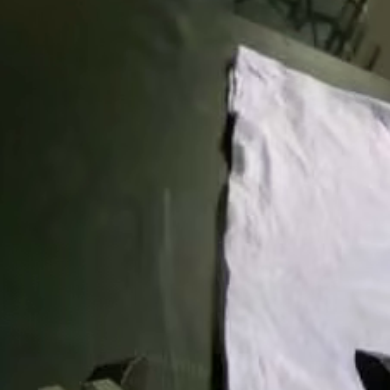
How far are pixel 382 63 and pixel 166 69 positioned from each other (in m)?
1.331

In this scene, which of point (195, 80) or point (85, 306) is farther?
point (195, 80)

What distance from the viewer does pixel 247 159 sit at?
41.7cm

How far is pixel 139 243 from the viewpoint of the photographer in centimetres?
31.5

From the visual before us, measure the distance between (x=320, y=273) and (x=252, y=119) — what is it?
167mm

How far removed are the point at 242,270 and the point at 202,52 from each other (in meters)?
0.288

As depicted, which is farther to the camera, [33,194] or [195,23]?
[195,23]

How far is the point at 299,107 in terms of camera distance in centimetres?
51.8

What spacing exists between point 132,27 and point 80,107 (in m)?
0.167

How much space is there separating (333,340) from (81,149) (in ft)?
0.633

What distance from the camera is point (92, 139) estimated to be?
38.0 centimetres

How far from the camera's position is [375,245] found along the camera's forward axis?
1.277 feet

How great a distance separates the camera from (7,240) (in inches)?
11.27

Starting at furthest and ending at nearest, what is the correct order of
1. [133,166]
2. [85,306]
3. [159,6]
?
1. [159,6]
2. [133,166]
3. [85,306]

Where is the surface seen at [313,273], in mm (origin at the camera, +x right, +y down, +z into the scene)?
(73, 48, 342)

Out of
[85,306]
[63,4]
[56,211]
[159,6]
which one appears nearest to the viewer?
[85,306]

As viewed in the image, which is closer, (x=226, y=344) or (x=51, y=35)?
(x=226, y=344)

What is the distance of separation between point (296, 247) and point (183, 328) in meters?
0.111

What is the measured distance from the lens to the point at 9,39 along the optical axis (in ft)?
1.461

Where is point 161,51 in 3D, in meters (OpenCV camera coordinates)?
(-0.029, -0.128, 0.521)

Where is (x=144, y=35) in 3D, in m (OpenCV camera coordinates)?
(-0.046, -0.146, 0.536)

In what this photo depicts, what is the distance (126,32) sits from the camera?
0.526 m

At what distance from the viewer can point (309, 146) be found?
1.543 feet
